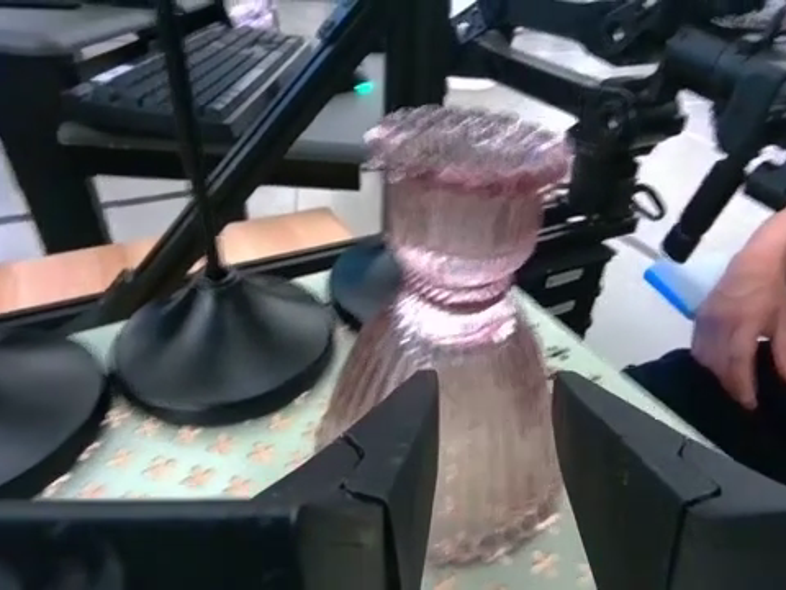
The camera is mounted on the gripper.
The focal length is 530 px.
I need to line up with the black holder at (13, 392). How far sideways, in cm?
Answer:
12.2 cm left.
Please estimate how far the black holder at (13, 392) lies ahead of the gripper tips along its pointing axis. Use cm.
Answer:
2.1 cm.
